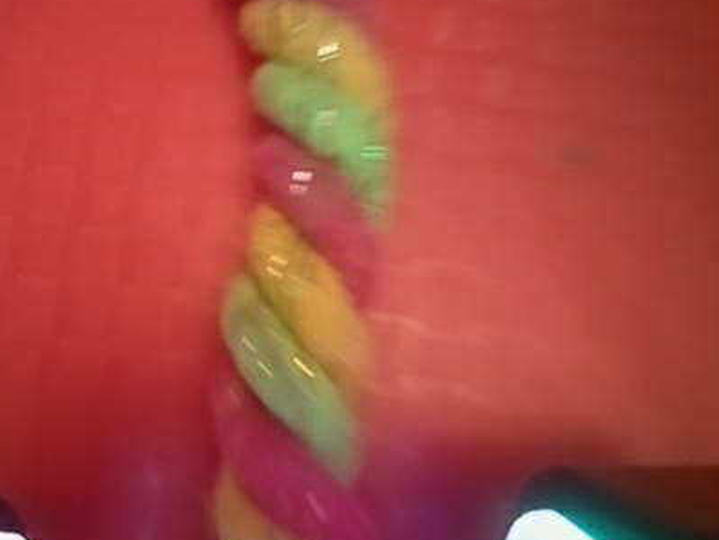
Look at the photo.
Q1. Could you estimate how far the surface at (x=104, y=379) is from the camera? Answer in a sentence.
A1. It's about 8.7 cm away.

Q2. In this picture, how far from the camera is the surface at (x=283, y=53)? Tell me briefly.
A2. 9.6 cm from the camera.

Q3. From this vantage point, how far off is the surface at (x=609, y=19)? Tell me briefly.
A3. Approximately 10.8 cm.

